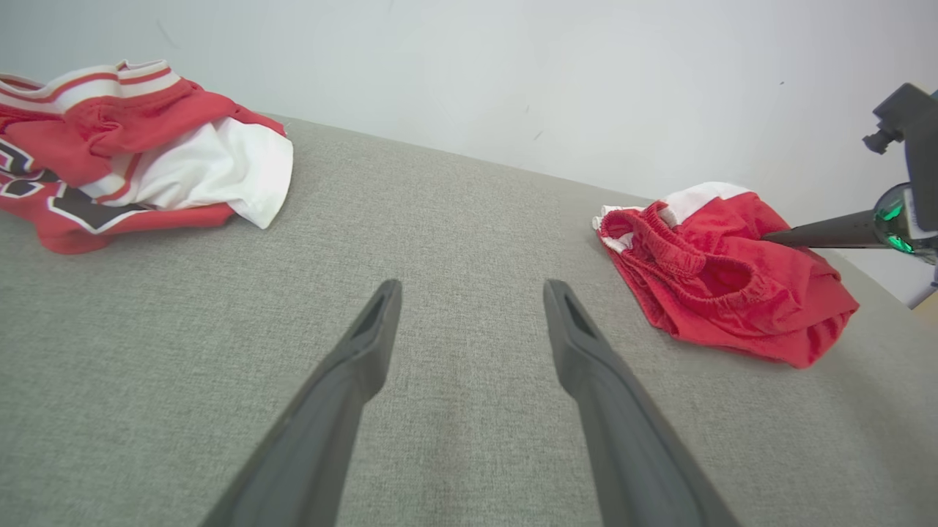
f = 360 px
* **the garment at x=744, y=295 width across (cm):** 15
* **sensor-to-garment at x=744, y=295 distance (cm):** 23
